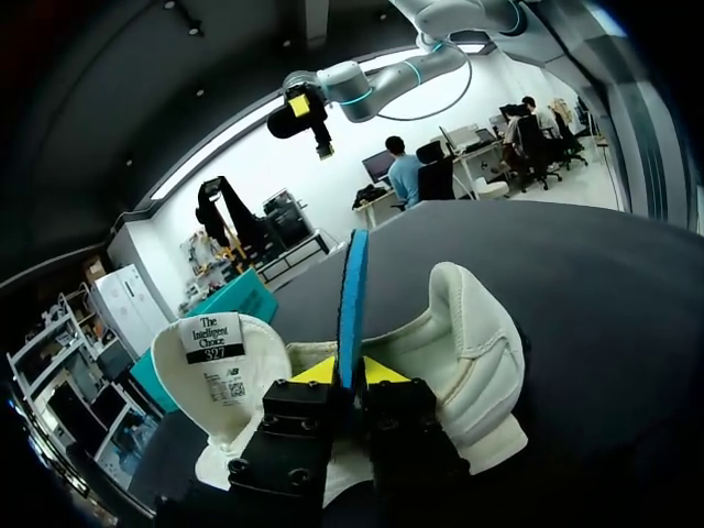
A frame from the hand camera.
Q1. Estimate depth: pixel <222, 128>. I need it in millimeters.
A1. Roughly 2251 mm from the viewpoint.

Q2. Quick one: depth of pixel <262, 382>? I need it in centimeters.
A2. It's 11.8 cm away.

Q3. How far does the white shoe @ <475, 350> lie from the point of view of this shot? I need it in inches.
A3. Roughly 3.2 in from the viewpoint.

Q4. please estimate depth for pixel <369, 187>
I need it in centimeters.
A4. Somewhere near 268.7 cm.

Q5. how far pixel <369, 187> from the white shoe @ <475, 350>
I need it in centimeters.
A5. 280.6 cm

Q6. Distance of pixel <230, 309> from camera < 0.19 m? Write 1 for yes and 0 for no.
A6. 0

